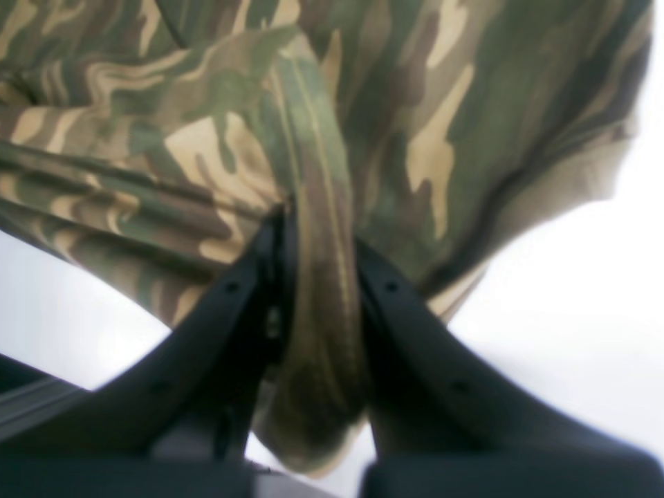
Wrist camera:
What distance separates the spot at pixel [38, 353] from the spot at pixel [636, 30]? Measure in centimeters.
approx 36.6 cm
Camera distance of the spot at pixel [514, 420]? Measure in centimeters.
5.2 cm from the camera.
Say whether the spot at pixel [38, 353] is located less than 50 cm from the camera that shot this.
yes
